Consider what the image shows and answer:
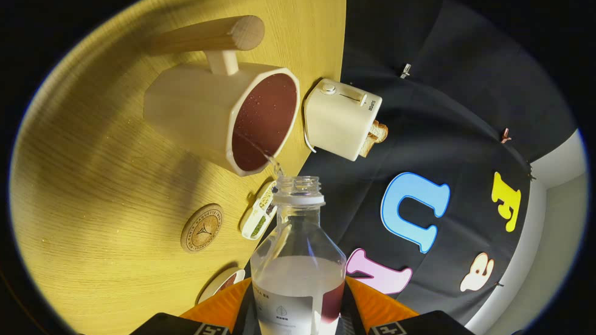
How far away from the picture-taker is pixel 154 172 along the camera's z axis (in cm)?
15.0

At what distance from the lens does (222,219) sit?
28.3 cm

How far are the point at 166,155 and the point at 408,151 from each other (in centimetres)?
88.0

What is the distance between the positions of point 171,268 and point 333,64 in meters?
0.665

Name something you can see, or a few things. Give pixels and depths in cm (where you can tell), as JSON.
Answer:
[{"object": "round wooden coaster", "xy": [202, 228], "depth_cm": 23.6}, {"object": "clear plastic bottle", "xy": [297, 272]}, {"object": "cream cup", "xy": [224, 115], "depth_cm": 7.7}, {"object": "divided food tray", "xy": [259, 213], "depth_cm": 38.8}, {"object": "white plate", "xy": [221, 283], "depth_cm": 30.2}, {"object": "cream toaster", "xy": [340, 118], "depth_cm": 41.8}]

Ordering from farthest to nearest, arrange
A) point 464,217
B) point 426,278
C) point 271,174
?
1. point 464,217
2. point 426,278
3. point 271,174

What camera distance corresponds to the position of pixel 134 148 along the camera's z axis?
0.121 metres

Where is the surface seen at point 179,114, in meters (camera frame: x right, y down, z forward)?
(-0.062, -0.035, 0.089)

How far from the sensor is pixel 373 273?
60.9 cm

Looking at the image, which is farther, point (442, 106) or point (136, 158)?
point (442, 106)

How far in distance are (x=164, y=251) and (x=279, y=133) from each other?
0.660 feet

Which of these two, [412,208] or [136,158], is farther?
[412,208]

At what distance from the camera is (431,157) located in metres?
0.772

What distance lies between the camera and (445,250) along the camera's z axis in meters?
0.604

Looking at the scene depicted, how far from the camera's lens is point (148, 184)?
14.6 cm

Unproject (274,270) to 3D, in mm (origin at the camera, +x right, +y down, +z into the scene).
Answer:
(-13, 61, 91)

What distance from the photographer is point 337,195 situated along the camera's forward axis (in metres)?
0.739

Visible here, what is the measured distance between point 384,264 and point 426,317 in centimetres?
71.2
